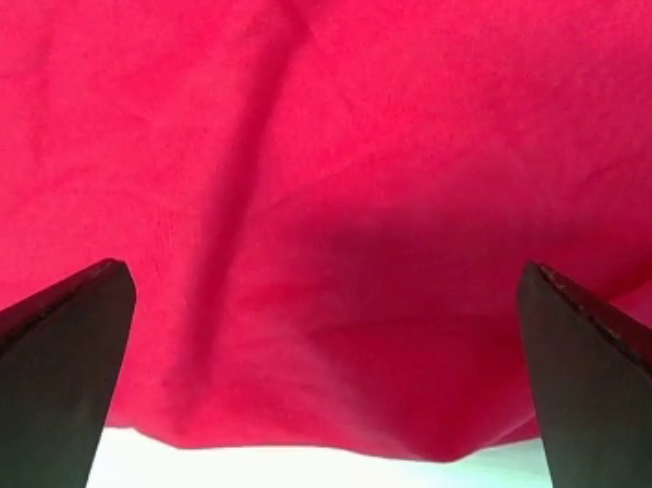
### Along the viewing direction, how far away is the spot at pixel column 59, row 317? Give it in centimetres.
About 11.7 cm from the camera.

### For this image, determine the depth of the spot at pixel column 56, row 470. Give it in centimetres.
The spot at pixel column 56, row 470 sits about 11.7 cm away.

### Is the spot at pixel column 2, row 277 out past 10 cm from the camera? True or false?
True

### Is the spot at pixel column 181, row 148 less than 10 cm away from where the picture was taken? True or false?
False

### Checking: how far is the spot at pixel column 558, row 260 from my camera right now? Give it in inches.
About 7.9 in.

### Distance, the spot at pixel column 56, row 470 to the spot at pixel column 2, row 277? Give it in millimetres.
roughly 164 mm

